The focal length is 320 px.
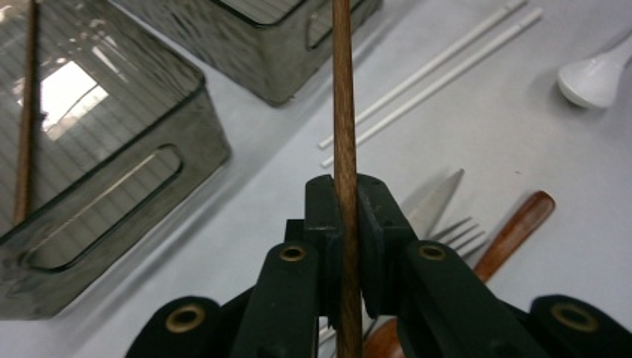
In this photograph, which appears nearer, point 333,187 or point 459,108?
point 333,187

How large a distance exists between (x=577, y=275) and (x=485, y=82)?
0.496 ft

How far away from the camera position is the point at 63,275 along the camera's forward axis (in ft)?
0.54

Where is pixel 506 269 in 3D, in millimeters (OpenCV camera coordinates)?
(119, 56, 202)

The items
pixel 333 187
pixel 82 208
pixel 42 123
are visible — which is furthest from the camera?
pixel 42 123

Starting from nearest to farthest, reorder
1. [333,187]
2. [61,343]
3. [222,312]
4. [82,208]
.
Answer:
1. [222,312]
2. [333,187]
3. [82,208]
4. [61,343]

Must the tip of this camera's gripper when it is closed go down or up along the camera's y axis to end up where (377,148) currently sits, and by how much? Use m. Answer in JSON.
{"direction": "up", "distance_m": 0.030}

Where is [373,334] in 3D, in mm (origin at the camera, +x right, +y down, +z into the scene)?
(31, 85, 176)

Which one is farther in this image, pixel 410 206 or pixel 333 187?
pixel 410 206

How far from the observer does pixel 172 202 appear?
201 millimetres

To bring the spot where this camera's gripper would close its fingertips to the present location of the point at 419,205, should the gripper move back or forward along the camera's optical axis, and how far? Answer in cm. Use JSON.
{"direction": "forward", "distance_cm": 9.9}

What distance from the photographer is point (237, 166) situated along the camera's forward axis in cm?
22.6

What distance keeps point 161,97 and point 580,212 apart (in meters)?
0.31

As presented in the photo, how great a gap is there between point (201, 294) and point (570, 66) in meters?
0.31

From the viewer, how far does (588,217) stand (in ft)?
0.71

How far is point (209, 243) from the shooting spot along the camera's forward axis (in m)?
0.20

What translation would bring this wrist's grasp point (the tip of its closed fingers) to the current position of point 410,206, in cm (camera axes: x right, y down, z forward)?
(5.4, 1.1, 10.4)

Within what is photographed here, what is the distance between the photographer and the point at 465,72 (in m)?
0.26

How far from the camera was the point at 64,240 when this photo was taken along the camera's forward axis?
0.20 m

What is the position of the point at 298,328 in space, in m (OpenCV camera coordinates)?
(-0.003, 0.024, 0.051)

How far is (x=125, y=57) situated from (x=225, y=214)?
15.4cm

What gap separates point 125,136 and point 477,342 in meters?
0.25

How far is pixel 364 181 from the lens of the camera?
103 mm

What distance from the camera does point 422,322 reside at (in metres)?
0.06

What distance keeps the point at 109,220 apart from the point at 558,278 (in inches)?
11.23

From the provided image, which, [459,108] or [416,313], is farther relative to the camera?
[459,108]

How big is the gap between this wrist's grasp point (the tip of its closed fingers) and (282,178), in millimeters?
115
